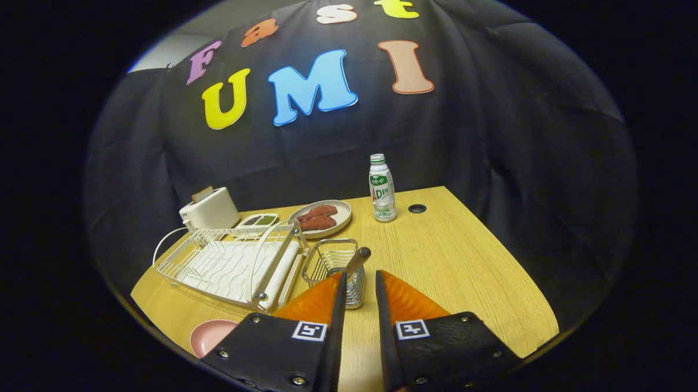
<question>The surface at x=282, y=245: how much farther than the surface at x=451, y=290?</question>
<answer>4 inches</answer>
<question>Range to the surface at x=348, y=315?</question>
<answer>9 inches</answer>
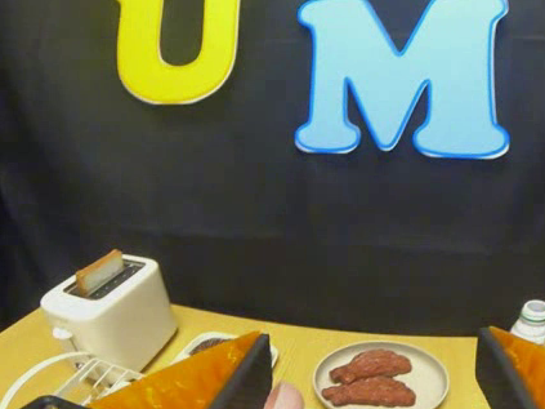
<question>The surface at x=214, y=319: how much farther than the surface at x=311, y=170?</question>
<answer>4 inches</answer>
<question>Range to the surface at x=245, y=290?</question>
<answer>32 inches</answer>
